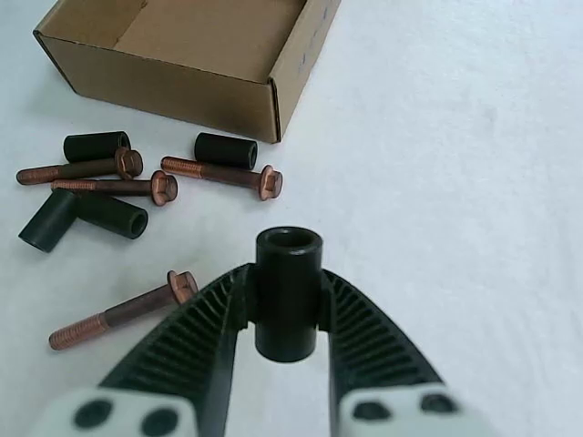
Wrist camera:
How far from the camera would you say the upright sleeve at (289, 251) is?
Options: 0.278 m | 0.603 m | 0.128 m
0.128 m

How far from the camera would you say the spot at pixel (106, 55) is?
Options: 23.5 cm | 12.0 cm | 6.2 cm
23.5 cm

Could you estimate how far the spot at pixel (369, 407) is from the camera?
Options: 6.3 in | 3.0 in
3.0 in

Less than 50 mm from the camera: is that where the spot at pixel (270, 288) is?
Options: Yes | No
No

